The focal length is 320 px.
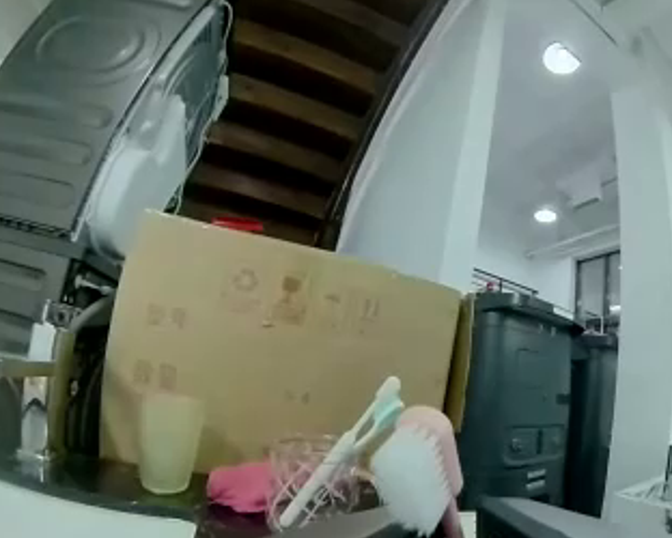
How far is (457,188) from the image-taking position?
32.68 inches

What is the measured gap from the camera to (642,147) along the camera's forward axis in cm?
100.3

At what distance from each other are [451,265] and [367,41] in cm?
139.3

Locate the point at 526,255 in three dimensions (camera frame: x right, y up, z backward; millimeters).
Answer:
(3299, 362, -5135)

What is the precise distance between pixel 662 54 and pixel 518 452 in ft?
7.230

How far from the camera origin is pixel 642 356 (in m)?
0.768

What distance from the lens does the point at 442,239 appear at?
0.803m

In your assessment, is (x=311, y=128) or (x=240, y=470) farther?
(x=311, y=128)

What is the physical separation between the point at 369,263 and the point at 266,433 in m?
0.286

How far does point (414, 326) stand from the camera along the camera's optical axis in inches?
20.03

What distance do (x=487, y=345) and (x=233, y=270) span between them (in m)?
0.784

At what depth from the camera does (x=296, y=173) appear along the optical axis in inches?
82.21

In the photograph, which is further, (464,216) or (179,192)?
(179,192)

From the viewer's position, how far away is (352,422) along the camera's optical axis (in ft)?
1.514

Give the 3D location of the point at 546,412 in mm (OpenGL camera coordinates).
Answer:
(667, -470, -841)

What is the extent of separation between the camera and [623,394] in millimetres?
796

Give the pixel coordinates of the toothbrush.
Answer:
(416, 478)
